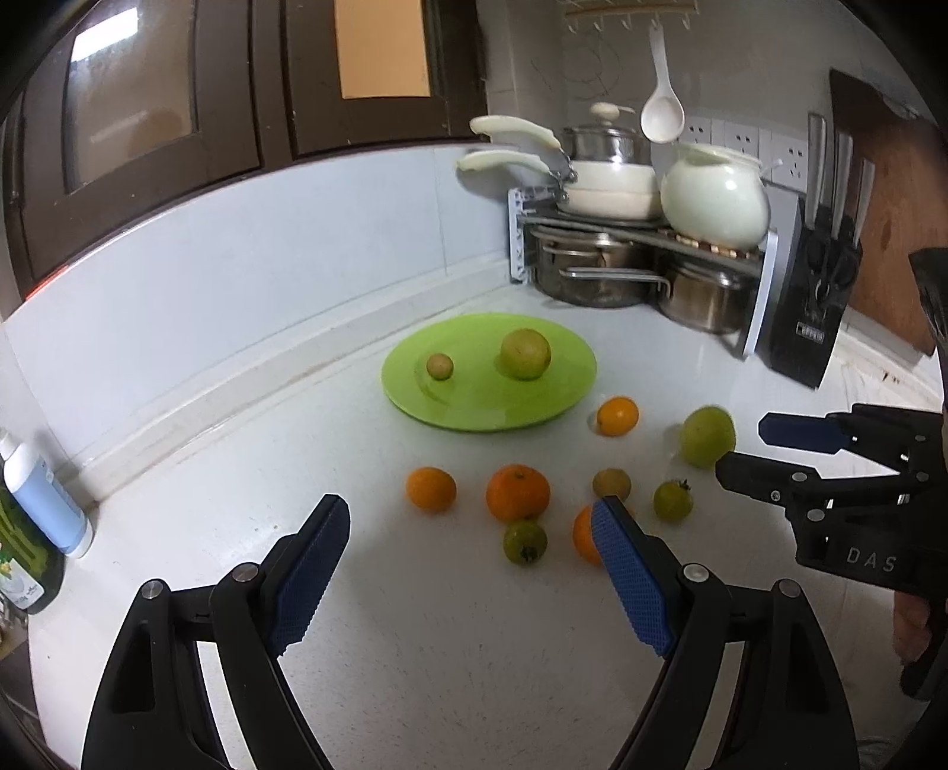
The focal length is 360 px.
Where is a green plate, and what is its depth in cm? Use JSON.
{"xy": [479, 399], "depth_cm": 34.6}
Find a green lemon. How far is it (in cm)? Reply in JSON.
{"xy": [709, 437], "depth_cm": 23.2}
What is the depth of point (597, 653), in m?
0.158
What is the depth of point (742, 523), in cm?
20.5
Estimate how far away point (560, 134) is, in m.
0.434
